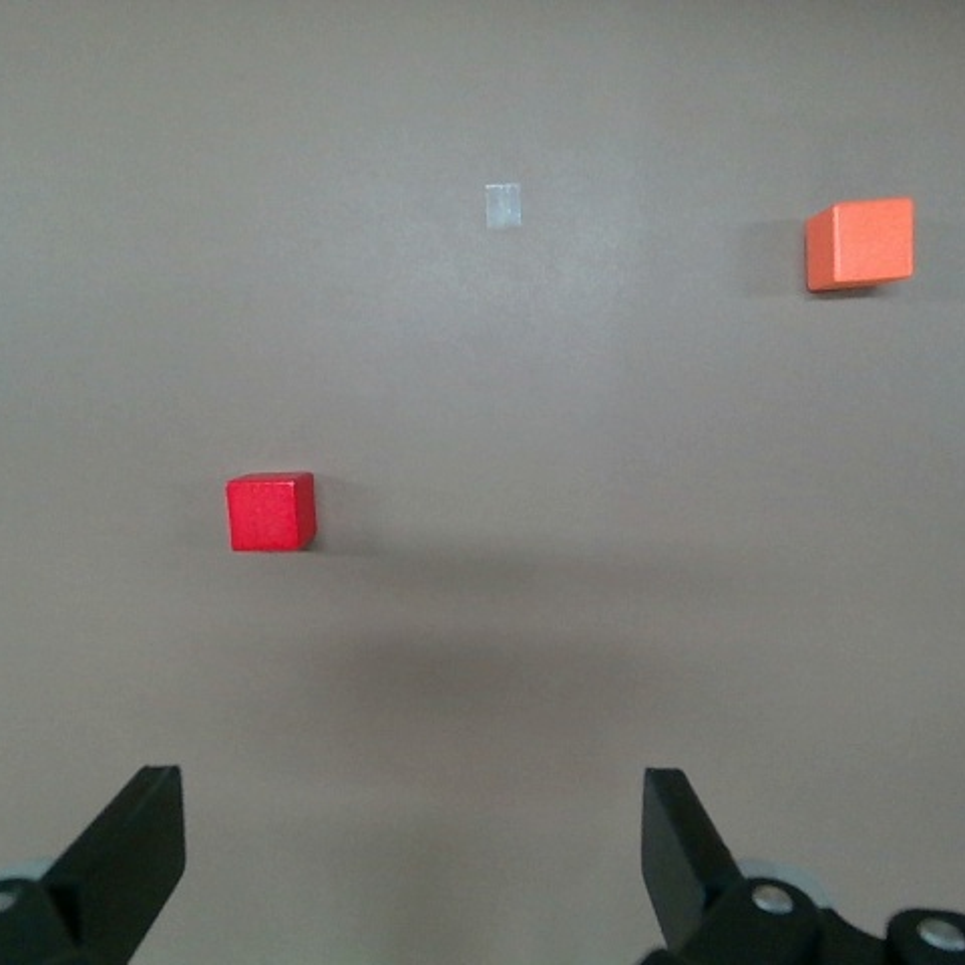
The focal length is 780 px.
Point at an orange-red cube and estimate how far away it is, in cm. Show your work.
Position in the image: (861, 244)
Endpoints: (856, 202), (863, 289)
Apparent size = sqrt((863 - 856)^2 + (289 - 202)^2) = 87 px
True size ≈ 5.5 cm
Distance = focal length * true size / apparent size = 780 * 5.5 / 87 = 49.3 cm
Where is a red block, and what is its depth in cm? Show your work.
Position in the image: (270, 513)
Endpoints: (228, 515), (316, 510)
Apparent size = sqrt((316 - 228)^2 + (515 - 510)^2) = 88 px
True size ≈ 6.3 cm
Distance = focal length * true size / apparent size = 780 * 6.3 / 88 = 55.8 cm
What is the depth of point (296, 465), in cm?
58.1
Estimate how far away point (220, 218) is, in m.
0.558
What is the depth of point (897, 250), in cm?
50.0
